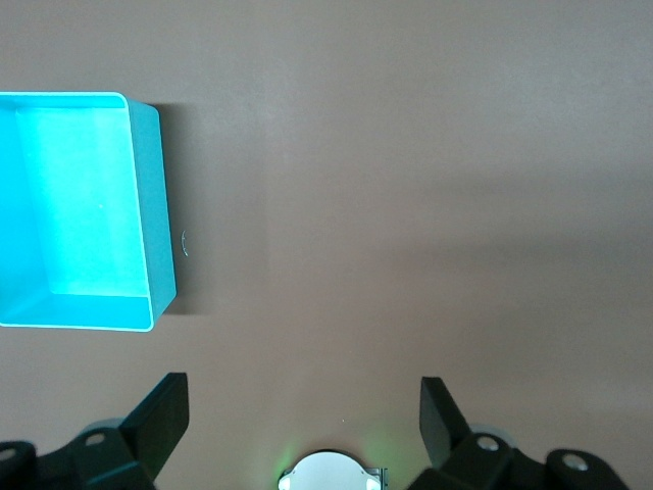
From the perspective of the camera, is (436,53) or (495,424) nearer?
(436,53)

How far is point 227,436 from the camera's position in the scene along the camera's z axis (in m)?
0.72

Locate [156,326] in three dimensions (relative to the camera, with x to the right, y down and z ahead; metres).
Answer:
(-0.297, 0.132, 0.676)

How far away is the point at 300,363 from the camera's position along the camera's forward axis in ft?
2.23

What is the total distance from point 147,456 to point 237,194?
520mm

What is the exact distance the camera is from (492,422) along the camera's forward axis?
690 mm

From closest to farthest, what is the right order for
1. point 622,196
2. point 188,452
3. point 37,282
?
point 622,196 → point 37,282 → point 188,452

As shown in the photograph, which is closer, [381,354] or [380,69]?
[380,69]

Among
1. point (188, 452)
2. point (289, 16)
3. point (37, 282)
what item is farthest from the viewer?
point (188, 452)

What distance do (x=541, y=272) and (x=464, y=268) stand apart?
12.0 centimetres

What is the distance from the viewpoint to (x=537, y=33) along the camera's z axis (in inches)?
20.99

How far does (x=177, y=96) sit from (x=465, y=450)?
0.61 metres

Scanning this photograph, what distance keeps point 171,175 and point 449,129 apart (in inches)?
16.64

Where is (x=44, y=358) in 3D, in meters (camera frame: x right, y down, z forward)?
(-0.512, 0.196, 0.703)

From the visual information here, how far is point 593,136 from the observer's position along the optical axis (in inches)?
22.15

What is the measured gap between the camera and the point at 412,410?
2.269 feet

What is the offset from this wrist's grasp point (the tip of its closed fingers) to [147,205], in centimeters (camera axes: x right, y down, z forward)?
(-24.8, -12.4, 39.3)

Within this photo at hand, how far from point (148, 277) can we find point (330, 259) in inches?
10.60

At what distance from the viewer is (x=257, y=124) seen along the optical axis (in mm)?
582

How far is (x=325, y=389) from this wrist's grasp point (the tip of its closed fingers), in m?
0.56

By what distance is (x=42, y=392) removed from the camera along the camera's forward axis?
0.72m

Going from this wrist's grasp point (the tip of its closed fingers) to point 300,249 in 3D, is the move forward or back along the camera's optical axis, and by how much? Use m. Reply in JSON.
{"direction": "forward", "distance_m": 0.463}

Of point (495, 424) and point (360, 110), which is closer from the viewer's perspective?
point (360, 110)

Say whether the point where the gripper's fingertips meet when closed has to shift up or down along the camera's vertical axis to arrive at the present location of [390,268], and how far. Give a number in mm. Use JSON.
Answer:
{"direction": "up", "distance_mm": 31}

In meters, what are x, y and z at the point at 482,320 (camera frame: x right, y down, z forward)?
(0.248, 0.115, 0.642)

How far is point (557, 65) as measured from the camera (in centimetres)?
54.2

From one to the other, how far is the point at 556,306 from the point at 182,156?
63.4cm
